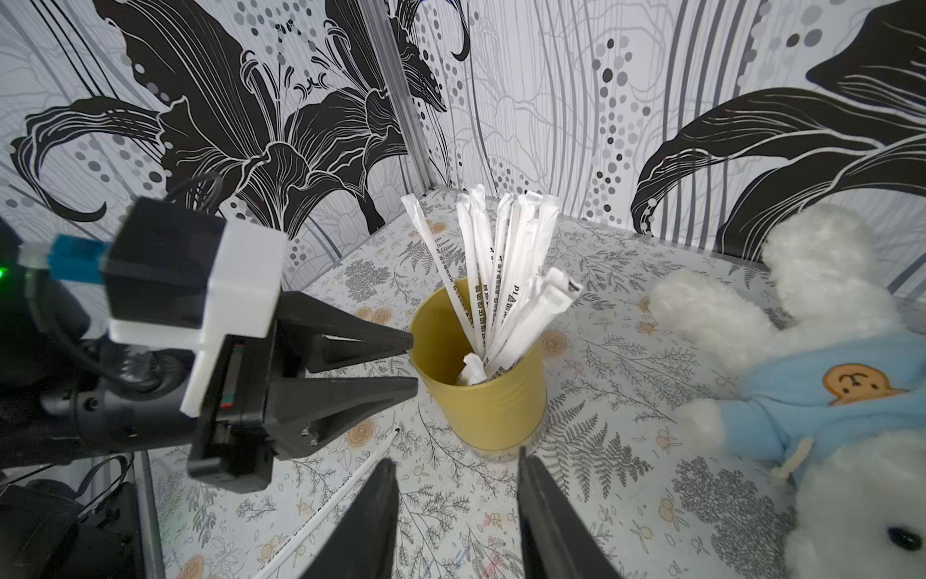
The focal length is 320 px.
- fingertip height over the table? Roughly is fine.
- 10 inches
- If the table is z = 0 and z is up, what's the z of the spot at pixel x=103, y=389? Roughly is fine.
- 11 inches
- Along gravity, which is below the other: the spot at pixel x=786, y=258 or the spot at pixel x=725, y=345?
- the spot at pixel x=725, y=345
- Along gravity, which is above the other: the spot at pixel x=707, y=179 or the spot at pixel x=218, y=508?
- the spot at pixel x=707, y=179
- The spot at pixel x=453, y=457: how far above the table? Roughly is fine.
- 0 inches
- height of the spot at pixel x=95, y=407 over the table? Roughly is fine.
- 10 inches
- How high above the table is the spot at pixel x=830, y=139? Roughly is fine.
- 5 inches
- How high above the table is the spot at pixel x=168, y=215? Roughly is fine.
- 13 inches
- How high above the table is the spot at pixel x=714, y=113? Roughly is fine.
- 6 inches
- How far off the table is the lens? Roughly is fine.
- 14 inches
